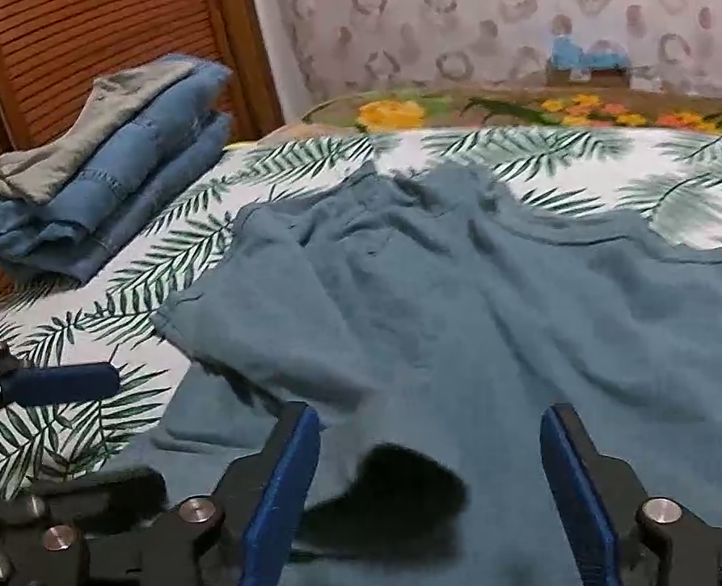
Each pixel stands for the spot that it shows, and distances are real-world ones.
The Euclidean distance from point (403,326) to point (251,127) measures 1.4 m.
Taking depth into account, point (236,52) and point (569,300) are 1.5 m apart.
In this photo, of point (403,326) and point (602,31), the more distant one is point (602,31).
